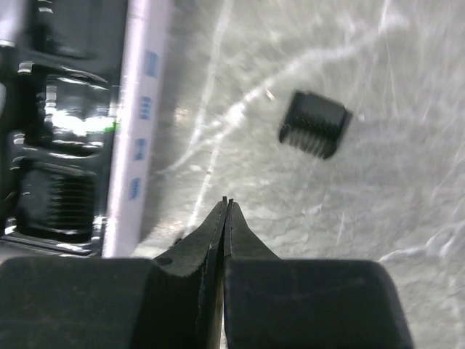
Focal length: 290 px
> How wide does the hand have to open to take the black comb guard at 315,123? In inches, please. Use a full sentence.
The breadth of the black comb guard at 315,123 is about 1.9 in.
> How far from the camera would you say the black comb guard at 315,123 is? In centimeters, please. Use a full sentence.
The black comb guard at 315,123 is at a depth of 22.2 cm.
